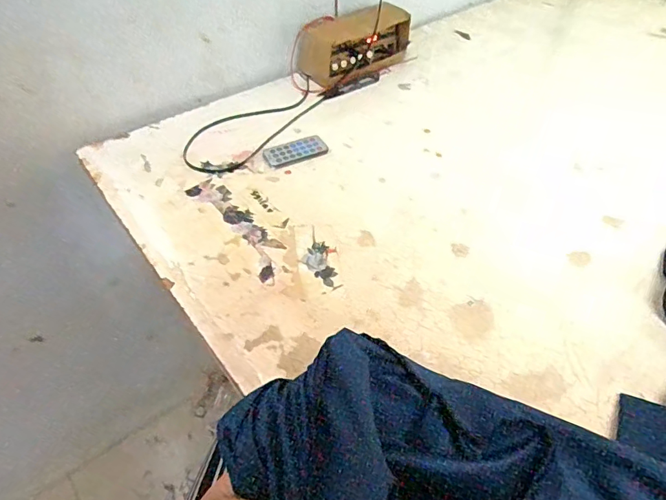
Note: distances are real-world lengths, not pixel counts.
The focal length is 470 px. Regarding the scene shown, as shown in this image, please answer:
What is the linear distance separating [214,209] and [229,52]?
27.5 cm

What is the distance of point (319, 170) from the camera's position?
0.61 m

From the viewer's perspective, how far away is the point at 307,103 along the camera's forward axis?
2.324 feet

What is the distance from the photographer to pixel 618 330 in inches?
17.91

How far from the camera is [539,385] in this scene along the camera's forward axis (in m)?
0.42

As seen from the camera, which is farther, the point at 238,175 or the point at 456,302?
the point at 238,175

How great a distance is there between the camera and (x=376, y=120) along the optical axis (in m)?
0.68

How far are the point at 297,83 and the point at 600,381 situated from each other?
0.58m

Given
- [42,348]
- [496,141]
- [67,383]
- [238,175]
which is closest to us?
[238,175]

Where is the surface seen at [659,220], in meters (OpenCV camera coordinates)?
(0.384, -0.035, 0.551)

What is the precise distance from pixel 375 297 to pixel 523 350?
0.15m

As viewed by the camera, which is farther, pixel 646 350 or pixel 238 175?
pixel 238 175

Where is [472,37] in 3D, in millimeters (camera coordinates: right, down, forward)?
(261, -397, 865)

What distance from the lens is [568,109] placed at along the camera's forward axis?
724mm

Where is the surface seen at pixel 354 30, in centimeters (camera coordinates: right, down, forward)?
(3.4, -35.7, 75.4)

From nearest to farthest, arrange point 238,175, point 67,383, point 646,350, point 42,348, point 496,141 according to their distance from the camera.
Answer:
point 646,350
point 238,175
point 496,141
point 42,348
point 67,383

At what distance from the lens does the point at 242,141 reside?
64.3cm

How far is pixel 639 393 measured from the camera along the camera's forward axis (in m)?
0.41

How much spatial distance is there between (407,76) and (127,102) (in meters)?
0.43

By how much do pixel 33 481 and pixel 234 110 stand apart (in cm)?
92.1

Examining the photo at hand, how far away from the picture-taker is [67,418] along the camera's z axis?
1.01m

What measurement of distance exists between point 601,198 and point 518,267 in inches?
6.97

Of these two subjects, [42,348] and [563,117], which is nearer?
[563,117]
